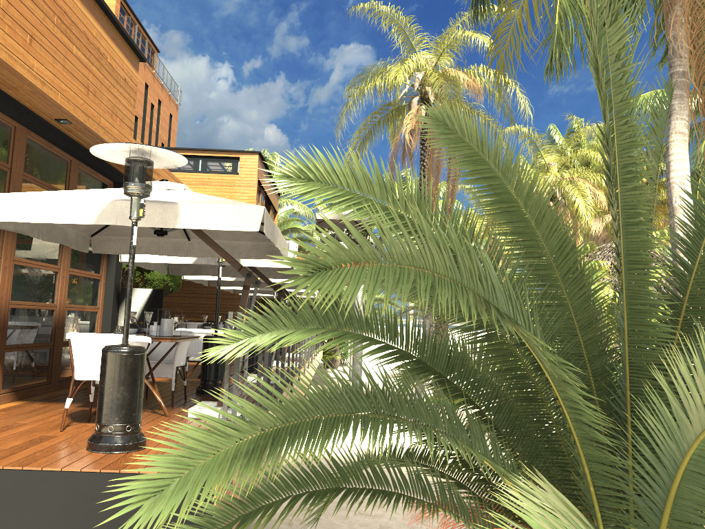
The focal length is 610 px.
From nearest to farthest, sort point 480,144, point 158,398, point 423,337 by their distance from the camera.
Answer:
point 423,337 → point 480,144 → point 158,398

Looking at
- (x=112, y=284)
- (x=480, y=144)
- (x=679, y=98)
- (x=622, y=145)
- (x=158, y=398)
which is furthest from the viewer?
(x=679, y=98)

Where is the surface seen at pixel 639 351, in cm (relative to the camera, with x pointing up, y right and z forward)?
(-49, 144, 306)

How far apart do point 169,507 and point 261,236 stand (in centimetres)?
509

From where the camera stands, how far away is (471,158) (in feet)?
13.9

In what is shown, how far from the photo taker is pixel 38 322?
22.5ft

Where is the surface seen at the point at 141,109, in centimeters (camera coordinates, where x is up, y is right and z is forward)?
(798, -1172, 3391)

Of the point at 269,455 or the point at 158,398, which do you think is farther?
the point at 158,398

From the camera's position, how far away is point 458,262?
2501 mm

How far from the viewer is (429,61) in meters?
20.0

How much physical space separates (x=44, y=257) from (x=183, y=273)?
381 cm

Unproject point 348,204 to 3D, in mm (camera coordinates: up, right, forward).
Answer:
(270, -21, 3395)

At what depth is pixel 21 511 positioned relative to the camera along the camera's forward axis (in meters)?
3.69

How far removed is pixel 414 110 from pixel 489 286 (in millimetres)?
17554

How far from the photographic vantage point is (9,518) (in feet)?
12.1

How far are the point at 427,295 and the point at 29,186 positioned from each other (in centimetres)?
580

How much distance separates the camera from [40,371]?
273 inches

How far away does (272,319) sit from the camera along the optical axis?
401cm

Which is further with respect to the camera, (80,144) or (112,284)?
(112,284)

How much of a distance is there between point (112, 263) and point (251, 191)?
45.6 ft

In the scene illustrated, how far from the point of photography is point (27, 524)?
3682mm

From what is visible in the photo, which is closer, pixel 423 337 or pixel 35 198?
pixel 423 337

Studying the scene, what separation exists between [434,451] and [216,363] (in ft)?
12.3
